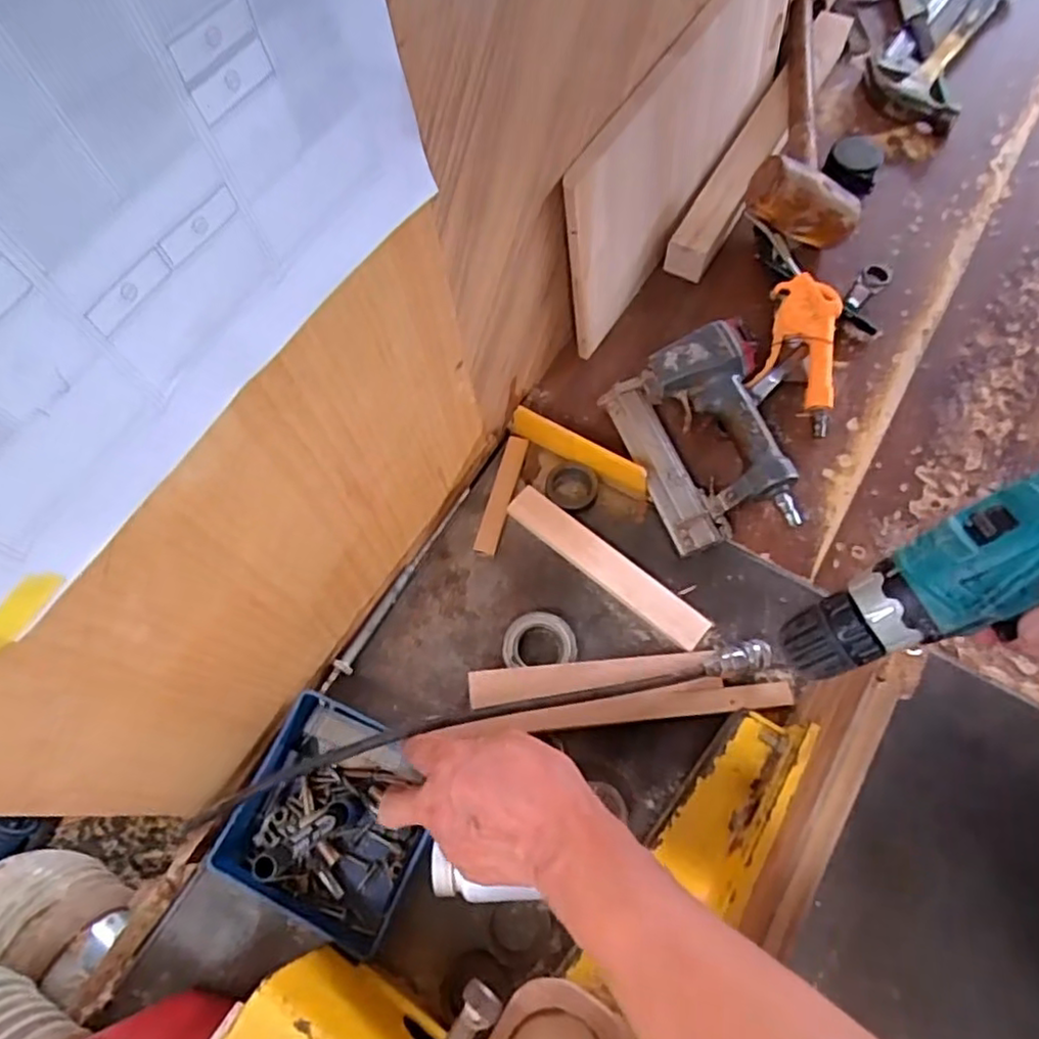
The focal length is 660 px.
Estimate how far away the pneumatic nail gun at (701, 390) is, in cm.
60.7
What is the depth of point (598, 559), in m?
0.575
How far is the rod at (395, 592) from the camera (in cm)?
58.7
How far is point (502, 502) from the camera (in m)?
0.618
